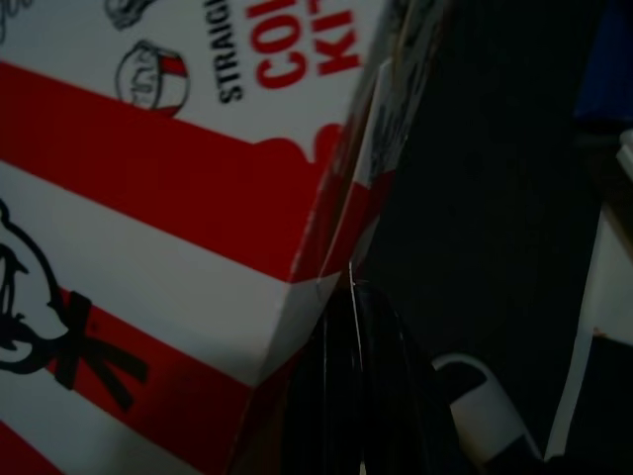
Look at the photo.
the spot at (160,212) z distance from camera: 0.076 m
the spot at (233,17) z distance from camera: 0.070 m
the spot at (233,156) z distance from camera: 0.070 m
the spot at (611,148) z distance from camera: 0.616 m
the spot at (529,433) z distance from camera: 0.586 m
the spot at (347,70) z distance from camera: 0.066 m
